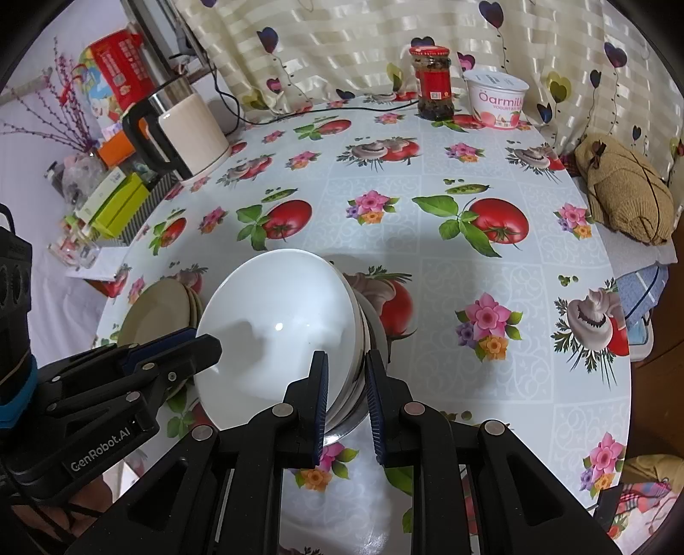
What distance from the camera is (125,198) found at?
429 mm

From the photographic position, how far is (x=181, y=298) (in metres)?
0.249

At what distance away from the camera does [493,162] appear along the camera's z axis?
0.276 metres

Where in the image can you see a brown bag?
[624, 192]

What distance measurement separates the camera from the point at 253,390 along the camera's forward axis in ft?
0.526

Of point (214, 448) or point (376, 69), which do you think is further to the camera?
point (376, 69)

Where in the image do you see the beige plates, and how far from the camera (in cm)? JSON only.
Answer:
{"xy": [158, 312], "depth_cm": 26.4}

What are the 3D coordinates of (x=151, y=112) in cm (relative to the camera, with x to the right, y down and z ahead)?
(-36.7, -34.5, 31.9)

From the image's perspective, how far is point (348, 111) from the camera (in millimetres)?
451

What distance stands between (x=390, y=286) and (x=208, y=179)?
17.42 inches

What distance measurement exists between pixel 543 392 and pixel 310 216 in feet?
0.965

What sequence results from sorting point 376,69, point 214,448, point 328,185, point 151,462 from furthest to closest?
1. point 376,69
2. point 328,185
3. point 151,462
4. point 214,448

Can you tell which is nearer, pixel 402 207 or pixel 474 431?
pixel 474 431

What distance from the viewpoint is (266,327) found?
17.4cm

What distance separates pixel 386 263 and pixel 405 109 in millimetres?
369

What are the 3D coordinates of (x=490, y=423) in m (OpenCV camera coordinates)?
(0.046, 0.041, 0.065)

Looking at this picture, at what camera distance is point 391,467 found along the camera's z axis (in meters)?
0.067

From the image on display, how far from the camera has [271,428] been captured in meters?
0.068
